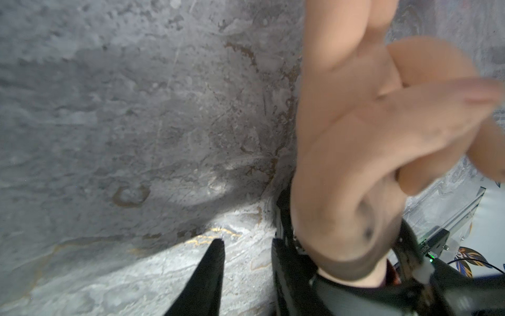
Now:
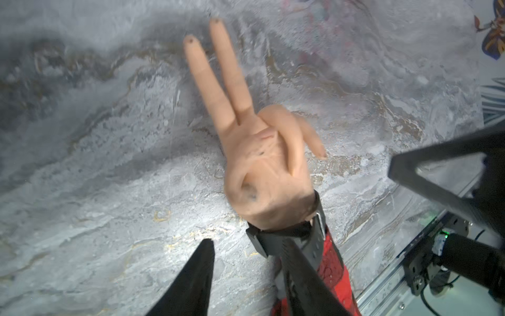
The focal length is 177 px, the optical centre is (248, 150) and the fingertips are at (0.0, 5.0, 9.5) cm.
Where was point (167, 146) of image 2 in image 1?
[167, 57]
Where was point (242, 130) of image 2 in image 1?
[367, 73]
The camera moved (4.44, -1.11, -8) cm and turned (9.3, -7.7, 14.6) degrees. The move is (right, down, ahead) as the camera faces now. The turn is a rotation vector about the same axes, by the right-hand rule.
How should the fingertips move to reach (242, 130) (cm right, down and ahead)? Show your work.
Match in image 1: (367, 73)
Lens distortion: small
Without the rotation = (367, 73) rotated by (-9.3, 7.7, -14.6) degrees = (373, 69)
Shift in x = 373 - 242 = 131 px
Pixels from centre = 373 - 248 = 125 px
Depth = (focal length · move right - pixels from centre · move ahead) / shift = (177 · 4.44 - 125 · (-8)) / 131 = (785.88 - (-1000)) / 131 = 1785.88 / 131 = 13.6 cm
Right of the camera ≈ -0.5 cm
Down from the camera ≈ -1.4 cm
Offset = (right, down, depth) - fingertips = (-0.5, -1.4, 13.6) - (0.0, 5.0, 9.5) = (-0.5, -6.4, 4.1) cm
Between the fingers? no
